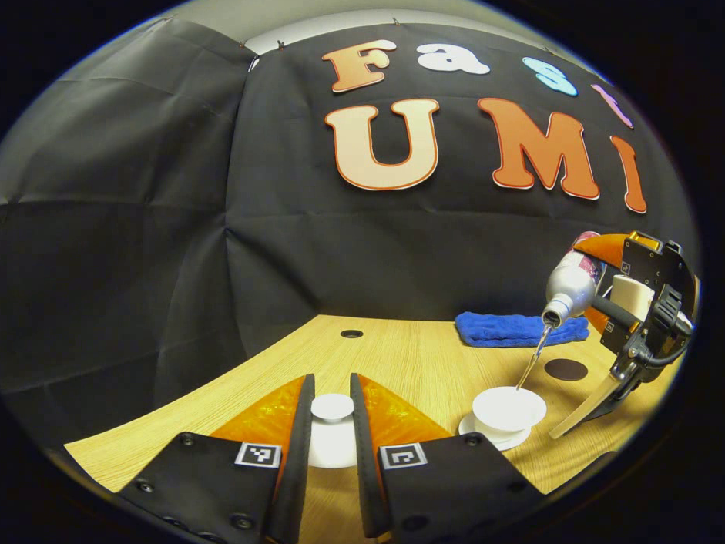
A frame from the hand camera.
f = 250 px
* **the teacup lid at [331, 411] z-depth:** 97 mm.
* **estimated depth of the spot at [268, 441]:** 68 mm.
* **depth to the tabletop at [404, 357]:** 465 mm.
